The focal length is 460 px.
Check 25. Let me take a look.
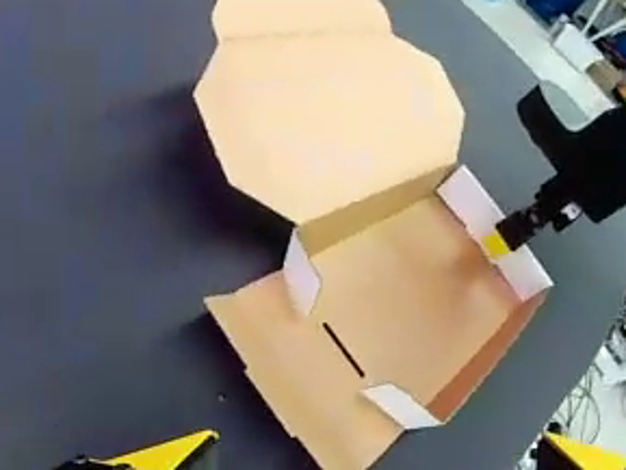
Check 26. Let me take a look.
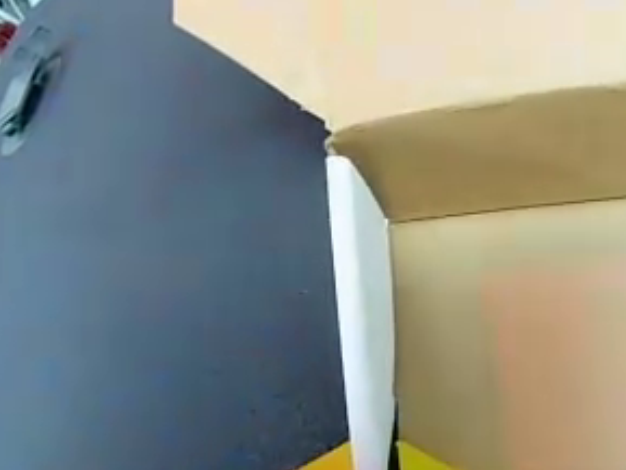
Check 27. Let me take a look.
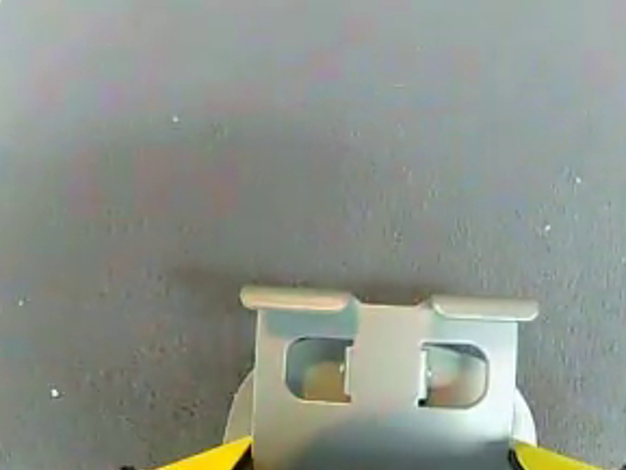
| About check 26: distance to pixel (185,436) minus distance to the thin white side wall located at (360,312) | 5.1 cm |
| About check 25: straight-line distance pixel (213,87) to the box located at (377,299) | 18.8 cm |
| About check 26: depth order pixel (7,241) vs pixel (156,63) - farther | pixel (7,241) |
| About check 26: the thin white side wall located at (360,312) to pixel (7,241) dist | 26.9 cm |
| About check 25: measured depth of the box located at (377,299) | 33.0 cm |
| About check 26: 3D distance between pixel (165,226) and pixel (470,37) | 12.9 cm |
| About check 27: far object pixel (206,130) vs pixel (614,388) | pixel (206,130) |
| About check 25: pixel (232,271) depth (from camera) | 30.2 cm |
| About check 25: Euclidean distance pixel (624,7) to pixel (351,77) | 438.8 cm |
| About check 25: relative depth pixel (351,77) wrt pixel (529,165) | -17.5 cm |
